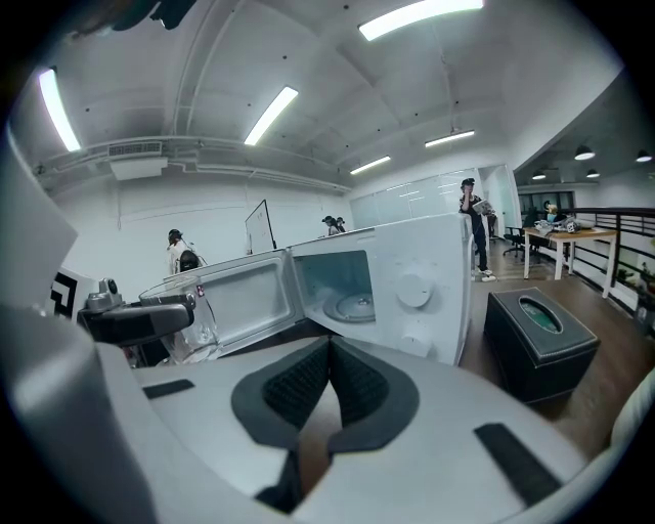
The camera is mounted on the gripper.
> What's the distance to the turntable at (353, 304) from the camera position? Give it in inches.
18.1
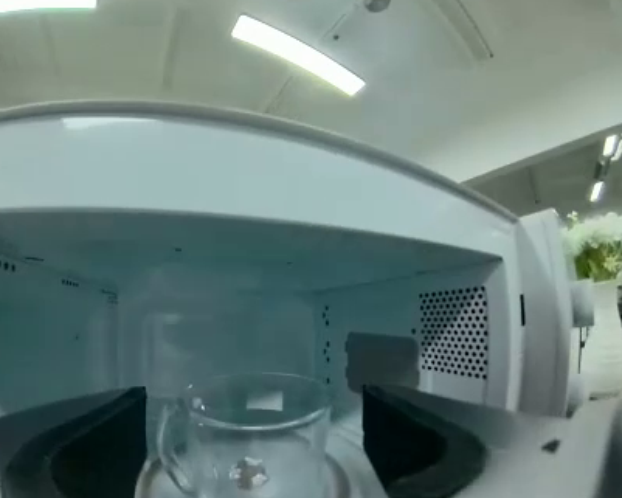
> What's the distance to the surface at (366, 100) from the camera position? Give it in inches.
130.0
